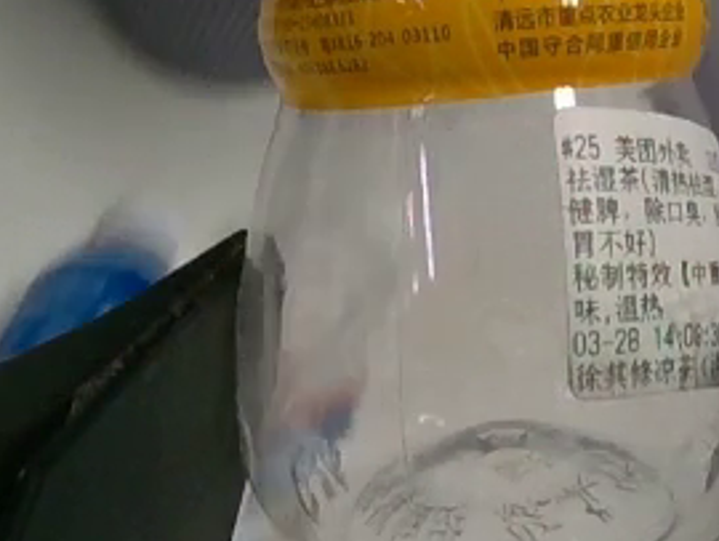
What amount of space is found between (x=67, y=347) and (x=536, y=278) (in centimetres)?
4.6

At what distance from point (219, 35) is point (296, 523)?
0.389 meters

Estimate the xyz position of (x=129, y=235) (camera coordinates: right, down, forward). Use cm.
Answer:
(-9.6, -1.6, 46.9)

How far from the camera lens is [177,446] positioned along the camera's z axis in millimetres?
117

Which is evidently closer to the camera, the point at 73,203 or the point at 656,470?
the point at 656,470

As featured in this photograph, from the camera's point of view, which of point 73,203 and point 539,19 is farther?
point 73,203

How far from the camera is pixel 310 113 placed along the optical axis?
0.383 feet

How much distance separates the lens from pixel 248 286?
128 millimetres

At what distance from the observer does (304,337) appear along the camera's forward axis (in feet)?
0.377

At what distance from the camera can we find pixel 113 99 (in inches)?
19.05

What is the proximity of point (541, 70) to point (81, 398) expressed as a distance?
0.172 feet

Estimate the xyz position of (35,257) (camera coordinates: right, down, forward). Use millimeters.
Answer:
(-128, -7, 453)

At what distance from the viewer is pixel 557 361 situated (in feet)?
0.339

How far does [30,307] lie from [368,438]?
330 mm

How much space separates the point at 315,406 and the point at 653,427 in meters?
0.035

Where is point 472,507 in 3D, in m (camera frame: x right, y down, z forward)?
(0.011, 0.023, 0.106)

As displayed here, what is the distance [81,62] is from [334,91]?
397 millimetres

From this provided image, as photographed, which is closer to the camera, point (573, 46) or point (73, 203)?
point (573, 46)

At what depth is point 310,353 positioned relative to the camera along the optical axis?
0.114 meters

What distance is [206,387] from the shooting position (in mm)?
126

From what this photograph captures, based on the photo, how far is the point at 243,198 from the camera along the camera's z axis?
49.1 cm
